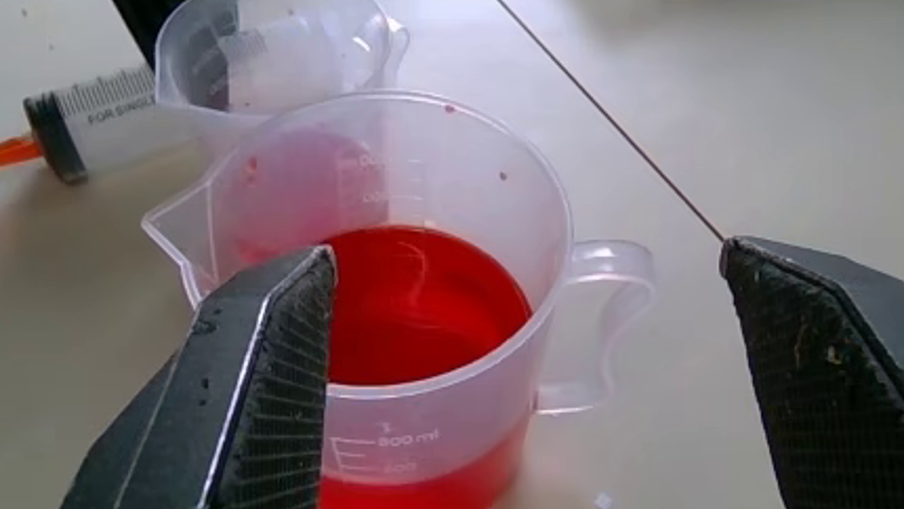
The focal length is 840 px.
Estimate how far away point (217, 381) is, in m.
0.068
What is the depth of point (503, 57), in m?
0.403
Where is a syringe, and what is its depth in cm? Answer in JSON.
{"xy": [106, 123], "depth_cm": 32.5}
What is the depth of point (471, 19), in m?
0.420
